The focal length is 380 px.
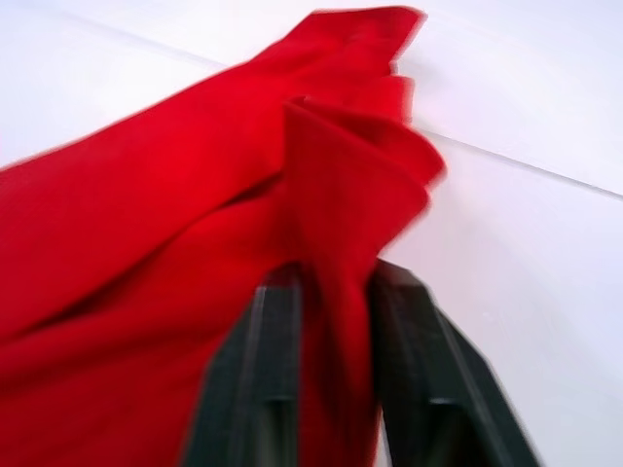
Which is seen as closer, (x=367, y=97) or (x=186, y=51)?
(x=367, y=97)

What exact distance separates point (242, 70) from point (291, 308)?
12.3 centimetres

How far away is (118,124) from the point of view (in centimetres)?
14.3

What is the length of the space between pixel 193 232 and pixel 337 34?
0.383ft

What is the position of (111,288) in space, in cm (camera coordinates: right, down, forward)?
(-5.7, 1.7, 10.8)

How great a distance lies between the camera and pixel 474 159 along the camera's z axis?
15.5cm

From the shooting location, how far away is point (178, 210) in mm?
119

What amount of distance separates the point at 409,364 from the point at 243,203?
7.3 cm

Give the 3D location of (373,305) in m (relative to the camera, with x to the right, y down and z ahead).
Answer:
(0.012, 0.014, 0.072)

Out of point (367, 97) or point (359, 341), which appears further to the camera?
point (367, 97)

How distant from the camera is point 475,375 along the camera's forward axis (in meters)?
0.063

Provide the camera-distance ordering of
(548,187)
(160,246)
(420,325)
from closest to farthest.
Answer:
1. (420,325)
2. (160,246)
3. (548,187)

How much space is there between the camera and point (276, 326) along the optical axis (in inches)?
2.57

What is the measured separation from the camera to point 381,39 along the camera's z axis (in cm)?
16.9

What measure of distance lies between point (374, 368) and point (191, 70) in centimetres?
16.8

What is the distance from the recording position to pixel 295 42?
0.171 m

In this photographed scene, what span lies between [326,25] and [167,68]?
3.10 inches

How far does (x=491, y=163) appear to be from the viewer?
15.6 centimetres

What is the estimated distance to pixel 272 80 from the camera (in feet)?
0.494

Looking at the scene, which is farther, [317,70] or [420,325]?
[317,70]

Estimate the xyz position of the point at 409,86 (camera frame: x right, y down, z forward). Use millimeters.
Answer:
(44, -65, 171)

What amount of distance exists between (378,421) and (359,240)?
3.5 cm

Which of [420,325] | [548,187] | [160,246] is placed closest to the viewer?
[420,325]
